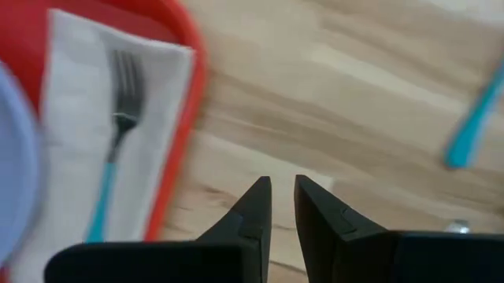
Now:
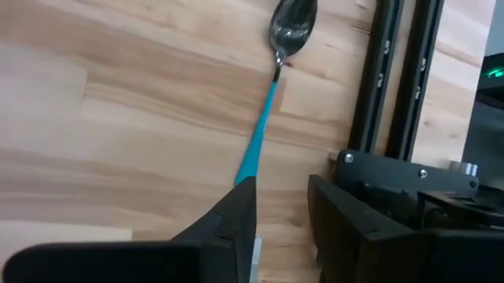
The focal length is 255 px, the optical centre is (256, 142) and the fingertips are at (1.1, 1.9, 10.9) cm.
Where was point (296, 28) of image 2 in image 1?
out of view
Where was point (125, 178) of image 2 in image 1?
[337, 126]
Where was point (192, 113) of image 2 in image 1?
[411, 69]
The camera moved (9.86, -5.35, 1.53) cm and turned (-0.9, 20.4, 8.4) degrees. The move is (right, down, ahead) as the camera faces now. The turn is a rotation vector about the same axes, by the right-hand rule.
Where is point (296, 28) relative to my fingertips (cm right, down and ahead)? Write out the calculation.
Same point in image 1: out of view, so can't triangulate
Depth ≈ 24.5 cm
Right of the camera ≈ 3.9 cm
Down from the camera ≈ -11.1 cm
Offset = (right, down, depth) − fingertips = (3.9, -11.1, 24.5) − (1.1, 1.9, 10.9) = (2.8, -13.0, 13.6) cm
Is that point where the fingertips would close? no
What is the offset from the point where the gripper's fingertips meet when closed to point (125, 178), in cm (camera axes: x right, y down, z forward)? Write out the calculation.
Same point in image 1: (337, 126)
Lens distortion: small
Without the rotation = (337, 126) rotated by (0.9, -20.4, -8.4) degrees = (241, 118)
Disparity in x = 241 − 125 = 116 px
Pixels from centre = 241 − 256 = -15 px
Depth = (focal length × move right − pixels from centre × move ahead) / disparity = (255 × 9.86 − (-15) × 1.53) / 116 = (2514.3 − (-22.95)) / 116 = 2537.25 / 116 = 21.9 cm
Right of the camera = (x − centre x) × depth / focal length = (125 − 256) × 21.9 / 255 = -11.3 cm
Down from the camera = (y − centre y) × depth / focal length = (178 − 142) × 21.9 / 255 = 3.1 cm
Offset = (right, down, depth) − fingertips = (-11.3, 3.1, 21.9) − (1.1, 1.9, 10.9) = (-12.4, 1.2, 11.0) cm
Is that point where the fingertips would close? no
